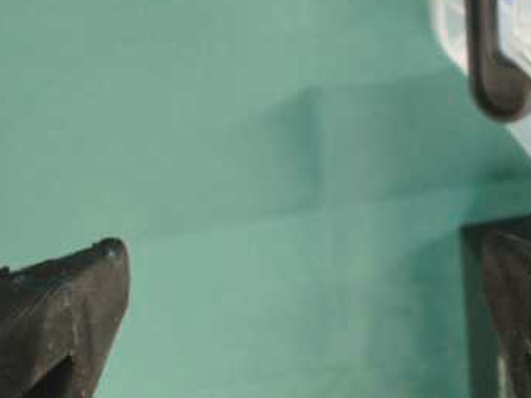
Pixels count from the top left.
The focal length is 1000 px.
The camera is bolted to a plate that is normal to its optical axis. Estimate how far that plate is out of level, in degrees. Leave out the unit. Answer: 25
